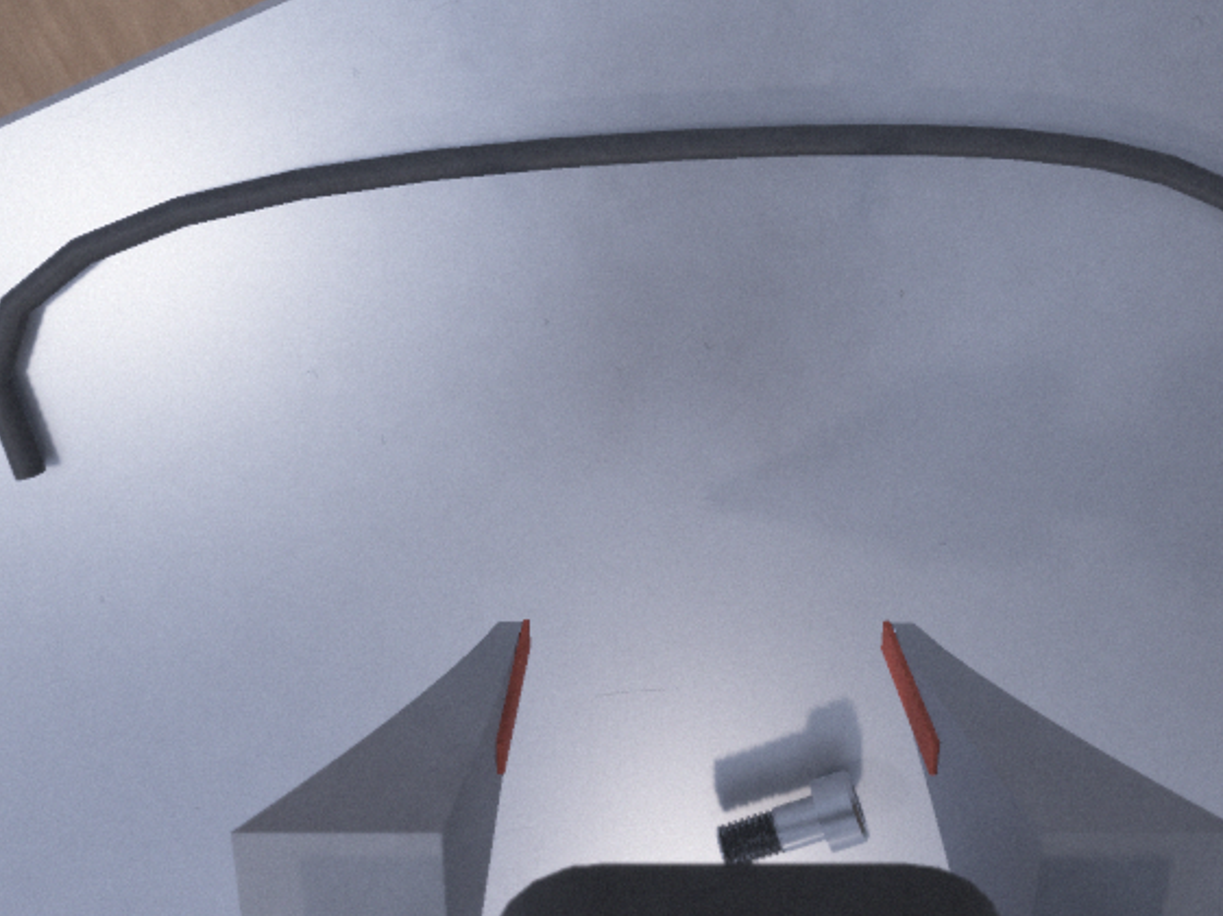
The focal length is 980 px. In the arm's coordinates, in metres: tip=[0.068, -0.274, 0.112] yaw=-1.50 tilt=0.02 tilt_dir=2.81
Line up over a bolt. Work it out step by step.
Bolt: at (798, 823)
Where the gripper would land: (697, 513)
Gap right in the picture ≈ 0.024 m
Gap up in the picture ≈ -0.072 m
Picture right, in the arm's axes = (cos(yaw), sin(yaw)) = (cos(-1.50), sin(-1.50)) = (0.071, -0.997)
Picture up, in the arm's axes = (-sin(yaw), cos(yaw)) = (0.997, 0.071)
Move = gap right * picture right + gap up * picture up = 0.024 * (0.071, -0.997) + (-0.072) * (0.997, 0.071) = (-0.070, -0.029) m
New position = tip + move = (0.068, -0.274) + (-0.070, -0.029) = (-0.002, -0.303) m
Length of the move = sqrt((-0.070)^2 + (-0.029)^2) = 0.076 m
Lined up to begin with (within 0.02 m)? 0.076 >= 0.02, so no
